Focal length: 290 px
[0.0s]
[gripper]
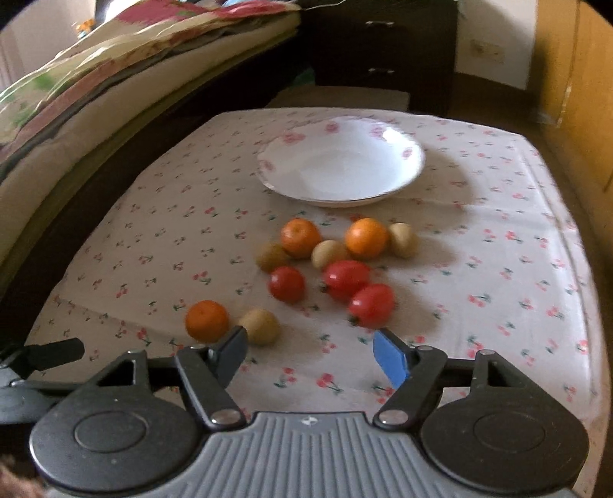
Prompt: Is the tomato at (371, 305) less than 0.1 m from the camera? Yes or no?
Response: No

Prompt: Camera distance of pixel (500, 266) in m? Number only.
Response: 0.217

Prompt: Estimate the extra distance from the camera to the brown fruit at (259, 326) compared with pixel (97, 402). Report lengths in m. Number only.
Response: 0.143

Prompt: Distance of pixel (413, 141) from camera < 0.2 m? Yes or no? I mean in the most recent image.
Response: No

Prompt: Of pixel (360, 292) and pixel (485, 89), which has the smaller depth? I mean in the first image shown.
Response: pixel (360, 292)

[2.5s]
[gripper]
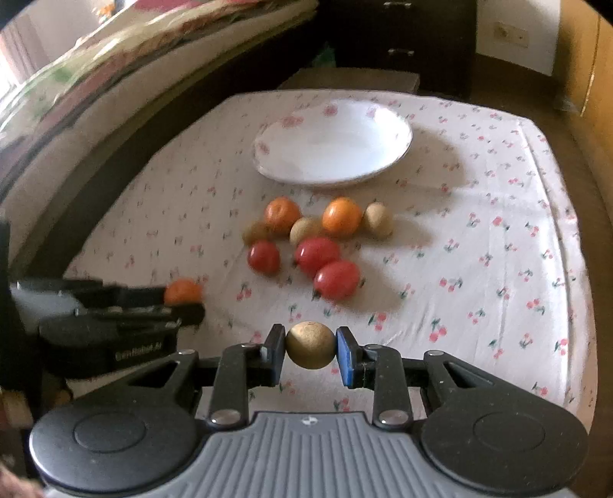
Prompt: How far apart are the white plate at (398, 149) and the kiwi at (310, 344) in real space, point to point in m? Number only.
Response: 0.239

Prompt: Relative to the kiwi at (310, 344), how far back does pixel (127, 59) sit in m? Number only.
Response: 0.192

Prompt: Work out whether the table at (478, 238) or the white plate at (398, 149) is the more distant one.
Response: white plate

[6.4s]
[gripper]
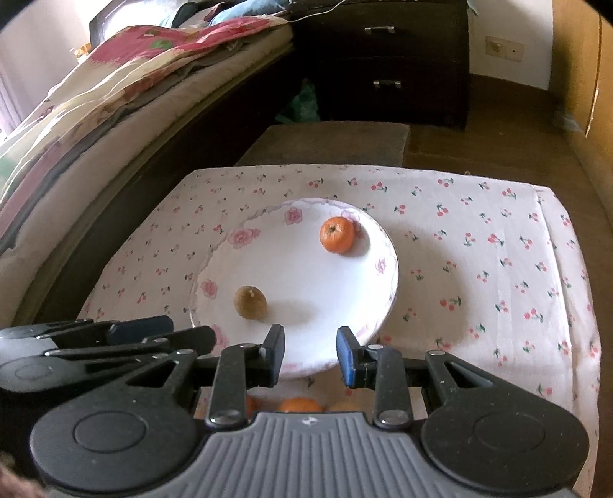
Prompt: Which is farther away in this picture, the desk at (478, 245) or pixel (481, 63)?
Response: pixel (481, 63)

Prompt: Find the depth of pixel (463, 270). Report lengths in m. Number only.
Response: 0.237

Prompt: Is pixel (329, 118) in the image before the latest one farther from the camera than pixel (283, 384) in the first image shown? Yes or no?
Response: Yes

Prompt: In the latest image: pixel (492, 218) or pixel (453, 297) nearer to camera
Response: pixel (453, 297)

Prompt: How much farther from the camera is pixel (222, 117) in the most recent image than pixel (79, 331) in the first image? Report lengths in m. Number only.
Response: 0.338

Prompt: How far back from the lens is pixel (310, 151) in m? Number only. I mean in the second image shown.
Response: 0.329

